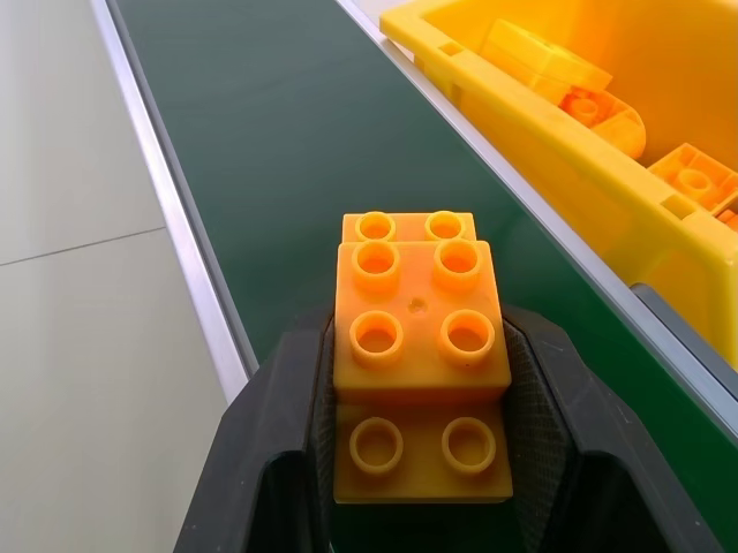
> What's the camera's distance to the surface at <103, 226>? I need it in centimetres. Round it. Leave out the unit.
22
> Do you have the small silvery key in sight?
no
